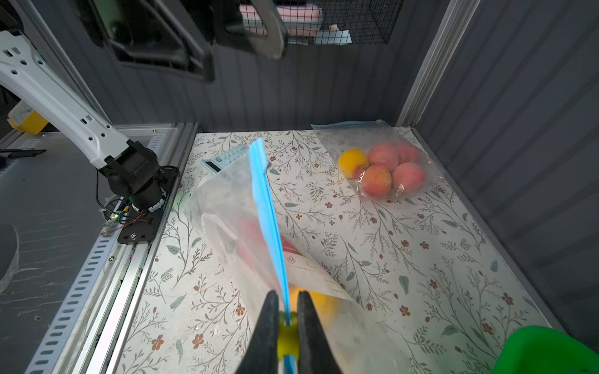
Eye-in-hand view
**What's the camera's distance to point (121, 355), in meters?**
0.325

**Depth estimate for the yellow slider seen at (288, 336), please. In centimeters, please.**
8.2

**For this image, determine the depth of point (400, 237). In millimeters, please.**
452

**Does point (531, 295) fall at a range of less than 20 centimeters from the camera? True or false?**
false

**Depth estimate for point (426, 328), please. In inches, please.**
13.7

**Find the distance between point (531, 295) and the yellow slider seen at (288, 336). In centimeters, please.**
54.8

